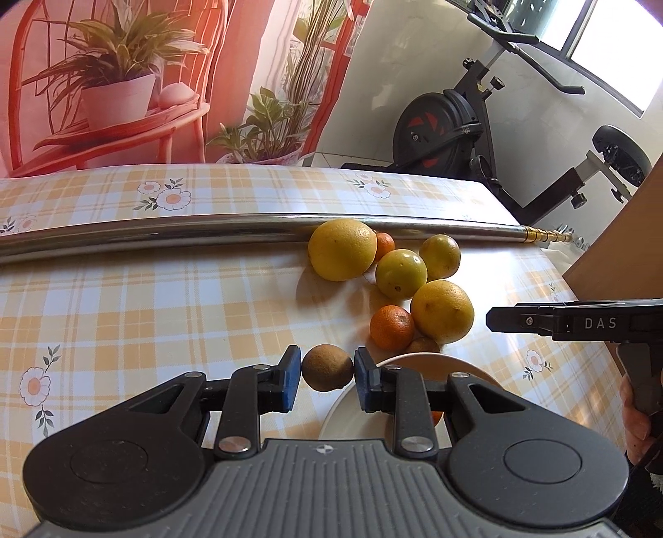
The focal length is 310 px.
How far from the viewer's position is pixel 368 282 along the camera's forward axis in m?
0.295

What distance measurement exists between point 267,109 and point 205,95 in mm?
208

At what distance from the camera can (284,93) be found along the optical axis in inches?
27.41

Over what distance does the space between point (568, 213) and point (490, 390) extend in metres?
1.124

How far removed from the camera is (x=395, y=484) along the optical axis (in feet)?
0.158

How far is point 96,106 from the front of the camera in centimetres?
33.7

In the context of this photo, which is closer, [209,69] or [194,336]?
[194,336]

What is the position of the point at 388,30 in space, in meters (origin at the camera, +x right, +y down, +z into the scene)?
(0.269, -1.078, 0.983)

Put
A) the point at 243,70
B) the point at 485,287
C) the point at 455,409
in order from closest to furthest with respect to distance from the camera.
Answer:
the point at 455,409 < the point at 485,287 < the point at 243,70

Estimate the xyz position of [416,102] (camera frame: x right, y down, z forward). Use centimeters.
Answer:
(40.4, -79.7, 117.7)

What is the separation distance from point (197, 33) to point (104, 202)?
38.1 cm

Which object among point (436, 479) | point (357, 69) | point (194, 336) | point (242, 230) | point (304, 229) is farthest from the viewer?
point (357, 69)

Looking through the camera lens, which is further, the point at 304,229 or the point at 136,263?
the point at 304,229

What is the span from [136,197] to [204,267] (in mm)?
130

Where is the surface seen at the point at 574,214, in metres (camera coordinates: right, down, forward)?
(0.883, -0.239, 0.821)

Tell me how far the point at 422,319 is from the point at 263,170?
27.1 cm

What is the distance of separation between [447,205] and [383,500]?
0.475 metres

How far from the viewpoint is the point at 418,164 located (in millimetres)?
1219

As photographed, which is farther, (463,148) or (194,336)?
(463,148)

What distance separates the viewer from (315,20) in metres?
0.559

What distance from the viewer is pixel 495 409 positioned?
2.98 inches

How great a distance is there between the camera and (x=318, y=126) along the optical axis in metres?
0.933

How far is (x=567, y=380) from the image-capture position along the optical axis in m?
0.289
